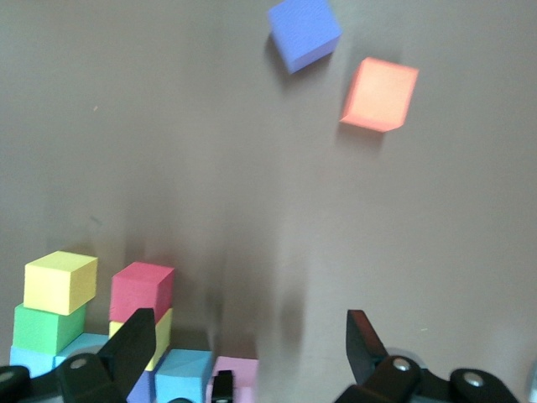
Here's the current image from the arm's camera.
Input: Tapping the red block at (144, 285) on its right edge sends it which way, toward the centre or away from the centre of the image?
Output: away from the centre
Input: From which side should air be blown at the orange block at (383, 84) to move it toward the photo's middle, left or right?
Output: right
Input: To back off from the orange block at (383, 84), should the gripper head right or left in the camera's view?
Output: left
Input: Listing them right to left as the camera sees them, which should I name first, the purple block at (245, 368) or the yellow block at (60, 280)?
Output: the purple block
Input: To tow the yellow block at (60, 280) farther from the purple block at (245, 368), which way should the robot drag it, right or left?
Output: left
